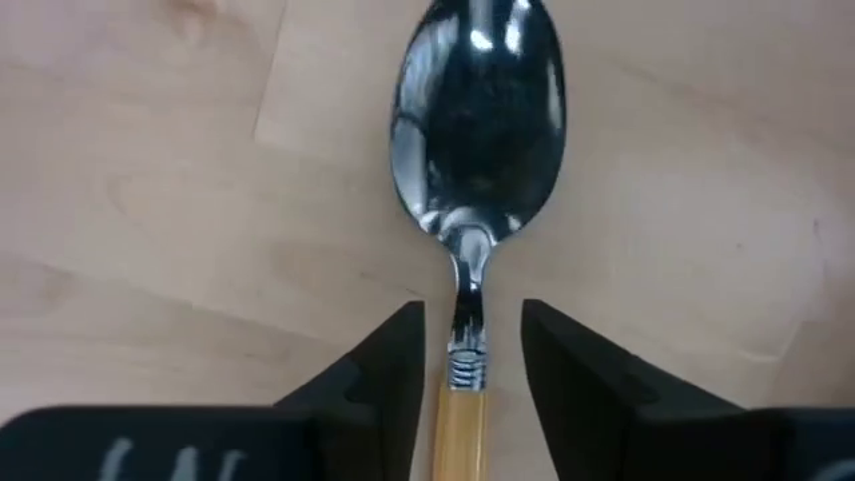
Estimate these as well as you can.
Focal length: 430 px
Question: Can you tell me the distance from the gripper's fingers to the spoon at [474, 148]?
Options: 0.09 m | 0.04 m
Answer: 0.04 m

